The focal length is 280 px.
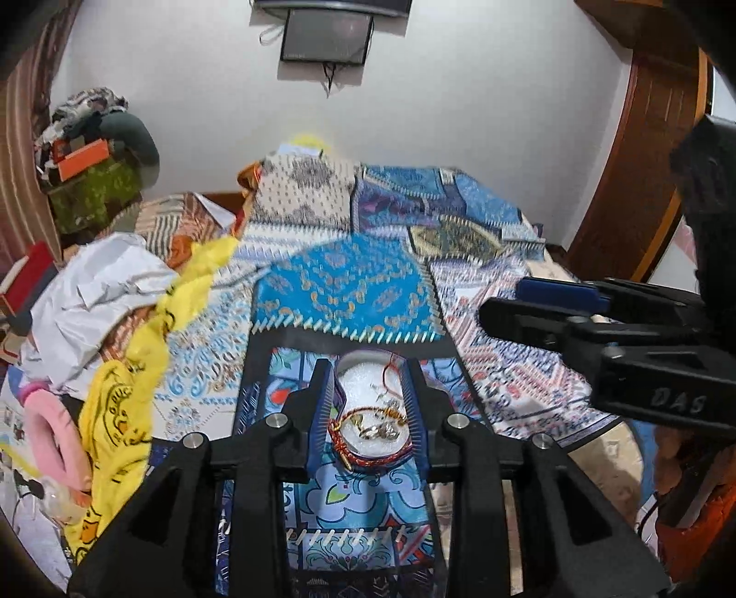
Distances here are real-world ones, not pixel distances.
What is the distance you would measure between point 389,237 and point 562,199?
77.65 inches

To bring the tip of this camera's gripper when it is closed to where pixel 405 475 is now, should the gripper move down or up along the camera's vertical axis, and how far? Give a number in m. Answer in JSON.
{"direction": "down", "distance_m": 0.104}

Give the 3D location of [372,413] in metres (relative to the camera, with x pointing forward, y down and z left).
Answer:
(0.209, 0.091, -0.003)

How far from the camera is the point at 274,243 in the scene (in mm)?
529

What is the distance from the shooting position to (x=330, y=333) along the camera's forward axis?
0.285 meters

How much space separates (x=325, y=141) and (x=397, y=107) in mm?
412

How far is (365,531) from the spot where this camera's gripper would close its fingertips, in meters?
0.127

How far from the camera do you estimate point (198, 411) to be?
225 mm

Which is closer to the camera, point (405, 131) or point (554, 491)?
point (554, 491)

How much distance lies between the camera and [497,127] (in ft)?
4.311

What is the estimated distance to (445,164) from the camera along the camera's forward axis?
1465 millimetres

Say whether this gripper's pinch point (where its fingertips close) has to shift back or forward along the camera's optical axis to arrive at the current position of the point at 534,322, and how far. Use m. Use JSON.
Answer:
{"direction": "back", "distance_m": 0.033}

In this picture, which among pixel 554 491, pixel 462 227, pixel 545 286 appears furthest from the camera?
pixel 462 227

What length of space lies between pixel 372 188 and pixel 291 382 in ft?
1.840

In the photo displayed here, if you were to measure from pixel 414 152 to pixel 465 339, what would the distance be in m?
1.387

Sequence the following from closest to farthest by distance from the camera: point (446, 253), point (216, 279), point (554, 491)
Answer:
point (554, 491) < point (216, 279) < point (446, 253)

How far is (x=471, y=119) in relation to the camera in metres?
1.282

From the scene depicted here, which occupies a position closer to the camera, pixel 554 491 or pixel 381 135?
pixel 554 491

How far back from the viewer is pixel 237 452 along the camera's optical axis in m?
0.063

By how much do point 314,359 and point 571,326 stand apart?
222mm

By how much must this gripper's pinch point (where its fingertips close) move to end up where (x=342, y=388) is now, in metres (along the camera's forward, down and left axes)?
(0.093, 0.041, 0.021)

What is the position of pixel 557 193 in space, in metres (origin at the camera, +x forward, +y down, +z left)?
(1.658, -0.763, -1.396)

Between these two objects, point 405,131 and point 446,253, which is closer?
point 446,253

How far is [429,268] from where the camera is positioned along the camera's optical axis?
1.288ft

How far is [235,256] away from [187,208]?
20.25 inches

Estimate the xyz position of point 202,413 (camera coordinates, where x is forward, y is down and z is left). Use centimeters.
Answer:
(22.4, 11.4, 16.3)

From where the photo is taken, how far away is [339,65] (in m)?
1.017
